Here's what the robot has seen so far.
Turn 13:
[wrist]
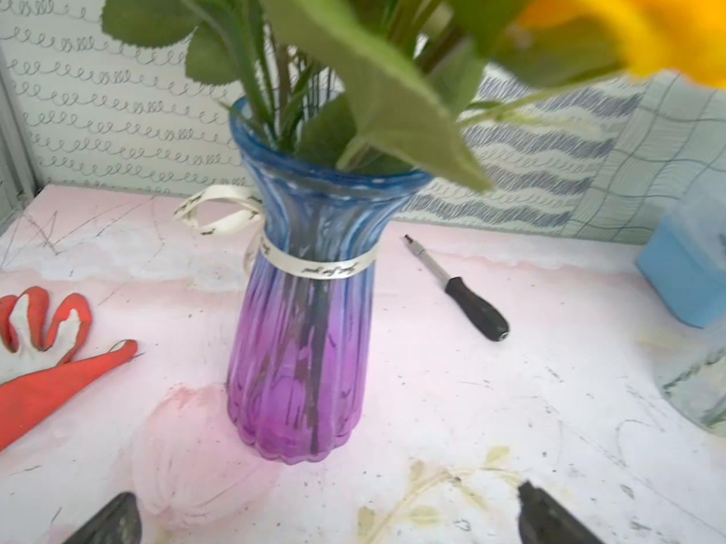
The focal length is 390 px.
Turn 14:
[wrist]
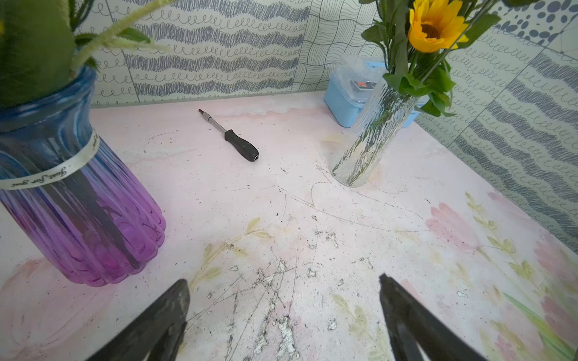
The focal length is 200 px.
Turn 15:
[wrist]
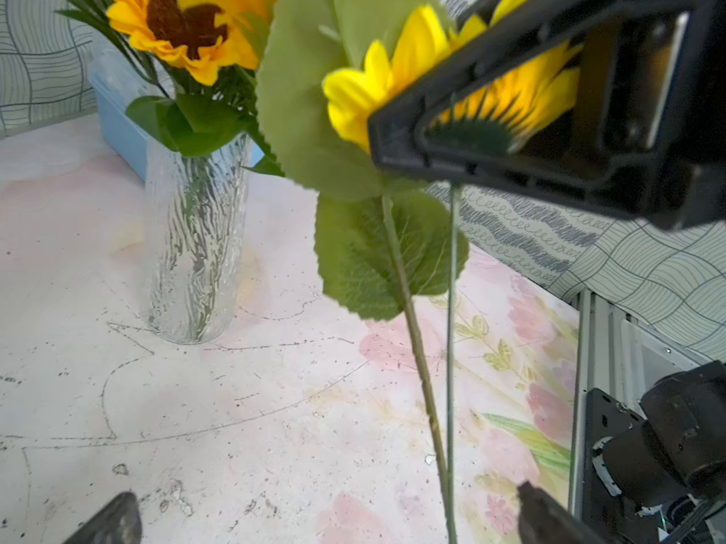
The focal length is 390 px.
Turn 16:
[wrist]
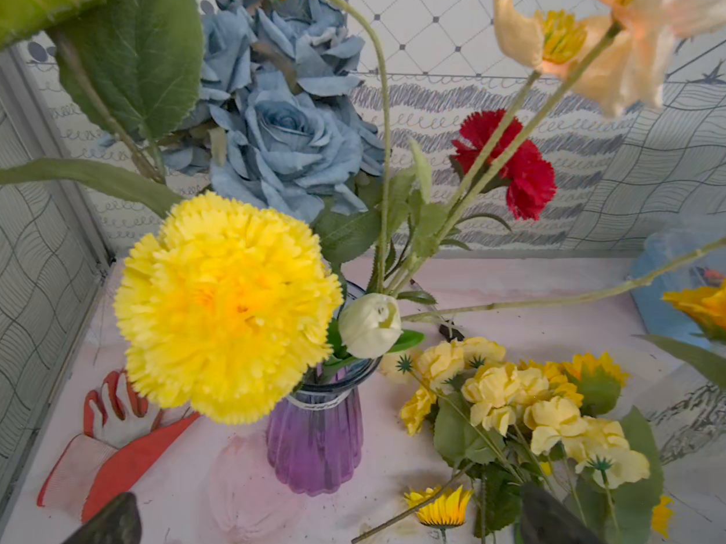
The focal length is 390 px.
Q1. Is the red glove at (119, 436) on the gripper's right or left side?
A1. left

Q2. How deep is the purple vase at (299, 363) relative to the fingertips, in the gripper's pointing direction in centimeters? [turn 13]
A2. 12.1

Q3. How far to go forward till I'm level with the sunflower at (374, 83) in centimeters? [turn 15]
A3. 6.4

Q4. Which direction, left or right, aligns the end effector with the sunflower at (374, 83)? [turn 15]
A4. right

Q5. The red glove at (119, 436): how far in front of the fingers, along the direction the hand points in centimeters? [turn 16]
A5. 25.7

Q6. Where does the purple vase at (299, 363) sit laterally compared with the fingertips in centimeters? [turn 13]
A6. left: 1.8

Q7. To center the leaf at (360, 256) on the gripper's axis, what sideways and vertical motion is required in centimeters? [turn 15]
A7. right: 1.1 / up: 3.5

